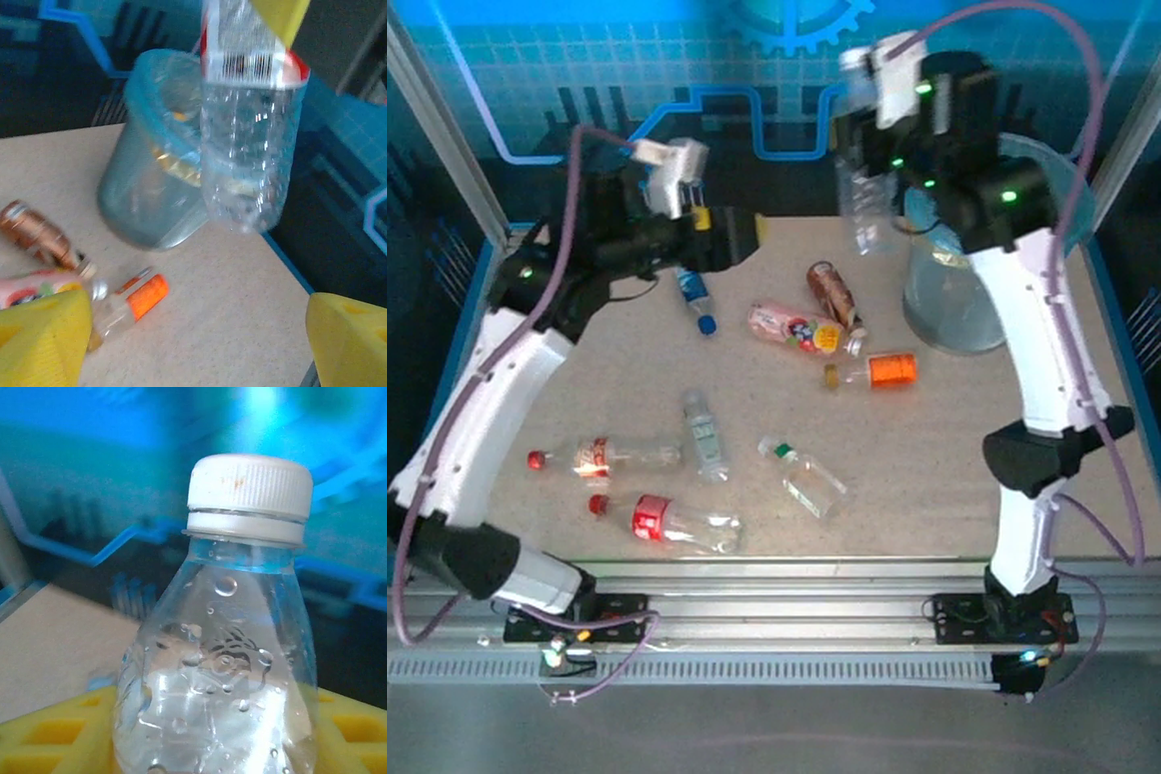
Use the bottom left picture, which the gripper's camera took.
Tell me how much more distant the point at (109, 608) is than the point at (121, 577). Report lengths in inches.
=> 3.9 inches
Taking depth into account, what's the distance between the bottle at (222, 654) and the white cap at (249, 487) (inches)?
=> 1.7 inches
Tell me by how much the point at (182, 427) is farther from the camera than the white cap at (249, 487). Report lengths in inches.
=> 12.7 inches
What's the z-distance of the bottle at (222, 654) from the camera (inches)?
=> 3.2 inches
